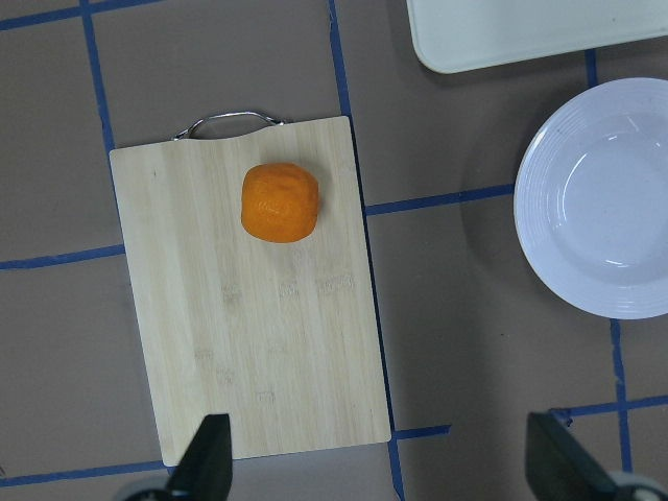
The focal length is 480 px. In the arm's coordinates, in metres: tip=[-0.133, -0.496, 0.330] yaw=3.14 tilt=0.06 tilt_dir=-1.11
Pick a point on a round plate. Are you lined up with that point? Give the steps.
Round plate: at (592, 177)
Going straight down, the gripper lands at: (361, 291)
Gap right in the image ~ 0.227 m
Gap up in the image ~ 0.108 m
Image right, in the arm's axes = (cos(yaw), sin(yaw)) = (cos(3.14), sin(3.14)) = (-1.000, 0.002)
Image up, in the arm's axes = (-sin(yaw), cos(yaw)) = (-0.002, -1.000)
Move = gap right * image right + gap up * image up = 0.227 * (-1.000, 0.002) + 0.108 * (-0.002, -1.000) = (-0.227, -0.108) m
New position = tip + move = (-0.133, -0.496) + (-0.227, -0.108) = (-0.360, -0.604) m
Distance to move = sqrt((-0.227)**2 + (-0.108)**2) = 0.251 m
Lined up (within 0.02 m)? 0.251 >= 0.02, so no
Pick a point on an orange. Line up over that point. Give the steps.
Orange: at (279, 192)
Going straight down, the gripper lands at: (361, 291)
Gap right in the image ~ -0.069 m
Gap up in the image ~ 0.096 m
Image right, in the arm's axes = (cos(yaw), sin(yaw)) = (cos(3.14), sin(3.14)) = (-1.000, 0.002)
Image up, in the arm's axes = (-sin(yaw), cos(yaw)) = (-0.002, -1.000)
Move = gap right * image right + gap up * image up = -0.069 * (-1.000, 0.002) + 0.096 * (-0.002, -1.000) = (0.069, -0.096) m
New position = tip + move = (-0.133, -0.496) + (0.069, -0.096) = (-0.064, -0.592) m
Distance to move = sqrt(0.069**2 + (-0.096)**2) = 0.118 m
Lined up already (within 0.02 m)? 0.118 >= 0.02, so no
